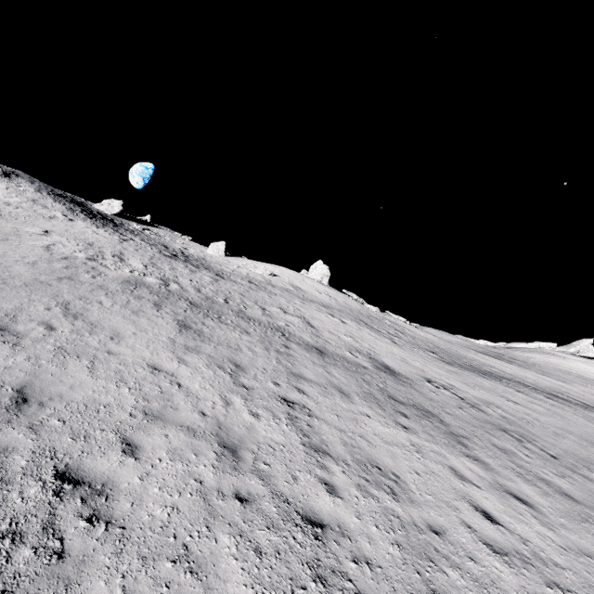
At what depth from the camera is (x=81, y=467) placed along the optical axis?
4.89 meters

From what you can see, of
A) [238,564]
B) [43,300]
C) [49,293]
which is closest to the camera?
[238,564]

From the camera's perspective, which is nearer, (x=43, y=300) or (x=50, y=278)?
(x=43, y=300)

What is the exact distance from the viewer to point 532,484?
9.19 meters

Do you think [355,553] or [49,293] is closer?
[355,553]

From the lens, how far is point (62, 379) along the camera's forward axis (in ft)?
22.5

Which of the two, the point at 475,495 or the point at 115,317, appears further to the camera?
the point at 115,317

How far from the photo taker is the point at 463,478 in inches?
329

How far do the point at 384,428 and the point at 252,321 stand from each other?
9.26 metres

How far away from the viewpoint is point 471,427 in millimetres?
12062

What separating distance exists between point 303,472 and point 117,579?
12.5 feet

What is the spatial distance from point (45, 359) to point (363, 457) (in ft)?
27.7

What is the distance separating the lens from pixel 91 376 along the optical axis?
7.33 metres

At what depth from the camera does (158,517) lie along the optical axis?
14.8ft

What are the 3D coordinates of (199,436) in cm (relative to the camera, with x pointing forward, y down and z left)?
(659, 310, 217)

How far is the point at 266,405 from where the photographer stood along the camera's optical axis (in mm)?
8812

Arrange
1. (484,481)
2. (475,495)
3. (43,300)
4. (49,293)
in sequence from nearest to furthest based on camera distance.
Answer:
(475,495) < (484,481) < (43,300) < (49,293)

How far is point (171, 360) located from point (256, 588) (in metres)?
6.73

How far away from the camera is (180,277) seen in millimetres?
21172

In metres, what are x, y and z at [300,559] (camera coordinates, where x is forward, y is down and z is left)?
(4.64, 4.10, -0.05)

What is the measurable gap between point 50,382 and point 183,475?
386 centimetres

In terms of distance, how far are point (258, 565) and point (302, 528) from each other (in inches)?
42.8

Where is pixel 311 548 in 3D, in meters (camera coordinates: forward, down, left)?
(4.89, 4.14, -0.24)
